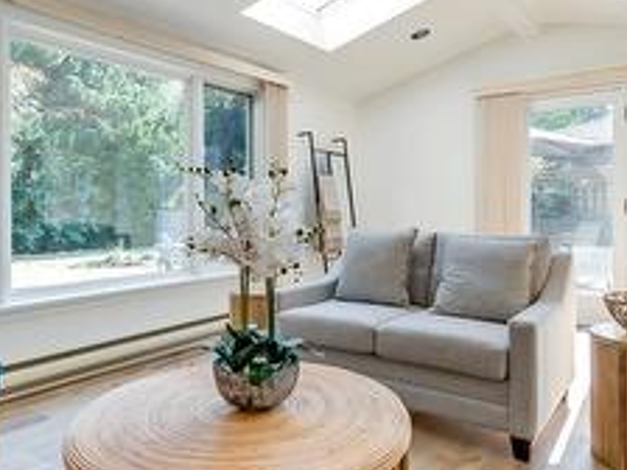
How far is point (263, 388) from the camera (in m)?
1.781
